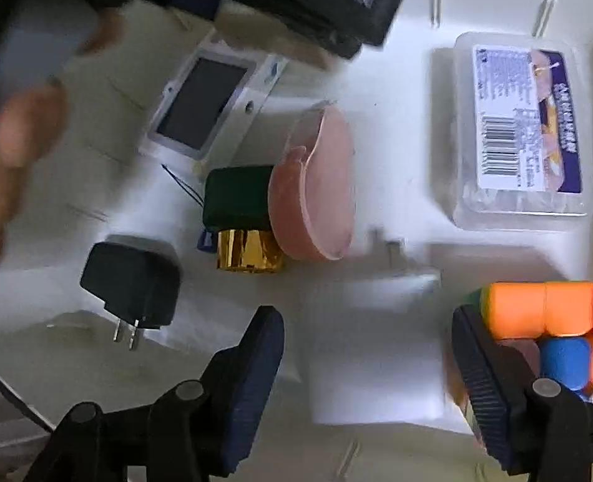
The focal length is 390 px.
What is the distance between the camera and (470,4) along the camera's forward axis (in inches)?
6.29

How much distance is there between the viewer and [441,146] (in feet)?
0.56

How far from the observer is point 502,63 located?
0.14 m

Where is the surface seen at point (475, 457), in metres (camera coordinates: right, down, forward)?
(0.076, 0.102, 0.143)

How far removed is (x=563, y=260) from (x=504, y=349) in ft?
0.31

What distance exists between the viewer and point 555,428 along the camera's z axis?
5.6cm

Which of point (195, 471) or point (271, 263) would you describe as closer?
point (195, 471)

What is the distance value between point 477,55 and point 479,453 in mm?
181

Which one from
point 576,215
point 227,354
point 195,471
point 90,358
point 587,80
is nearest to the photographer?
point 195,471

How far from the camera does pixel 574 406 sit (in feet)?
0.19

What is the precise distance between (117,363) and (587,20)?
0.32 meters

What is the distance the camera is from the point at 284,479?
127 millimetres

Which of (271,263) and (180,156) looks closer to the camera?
(271,263)

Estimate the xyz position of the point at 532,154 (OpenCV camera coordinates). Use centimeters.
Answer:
(9.1, -3.3, 12.7)

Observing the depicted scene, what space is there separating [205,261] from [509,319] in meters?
0.15

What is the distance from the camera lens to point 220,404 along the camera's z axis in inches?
3.12

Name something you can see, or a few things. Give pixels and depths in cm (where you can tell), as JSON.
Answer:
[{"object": "clear labelled box", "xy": [526, 130]}, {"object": "colourful puzzle cube", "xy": [582, 323], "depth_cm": 9.4}, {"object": "blurred white block", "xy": [370, 336]}]

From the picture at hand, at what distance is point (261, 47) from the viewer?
0.505 ft
